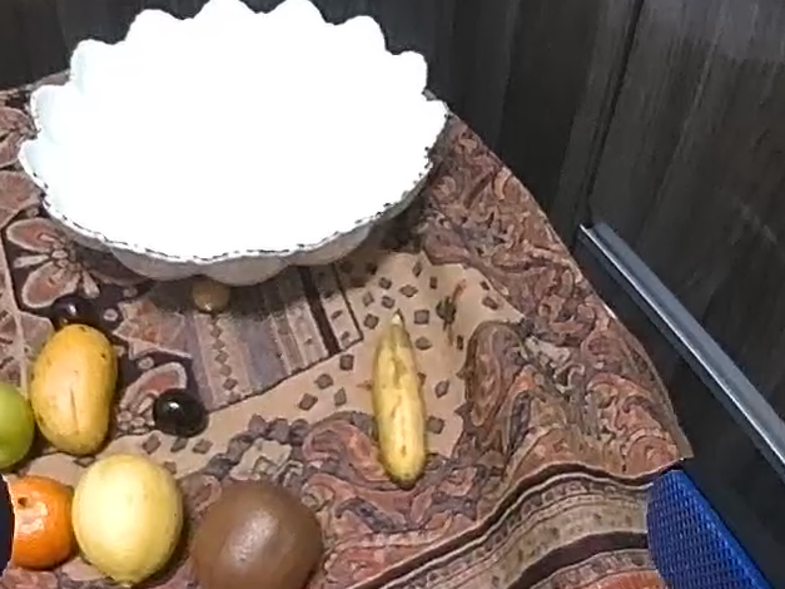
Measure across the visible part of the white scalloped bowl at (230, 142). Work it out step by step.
Physical span ≈ 27.2 cm
Opposite edges: (36, 134), (434, 147)
Span in pixels = √((434 − 36)² + (147 − 134)²) = 398 px
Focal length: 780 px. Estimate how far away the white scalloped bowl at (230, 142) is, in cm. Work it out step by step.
Distance from the camera = focal length × physical span ÷ span in pixels = 780 × 27.2 ÷ 398 = 53.3 cm
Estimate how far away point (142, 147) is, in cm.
55.8
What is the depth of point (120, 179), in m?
0.540
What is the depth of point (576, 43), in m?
0.537
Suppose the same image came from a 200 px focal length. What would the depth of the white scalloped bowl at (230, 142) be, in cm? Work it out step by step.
Distance from the camera = focal length × physical span ÷ span in pixels = 200 × 27.2 ÷ 398 = 13.7 cm
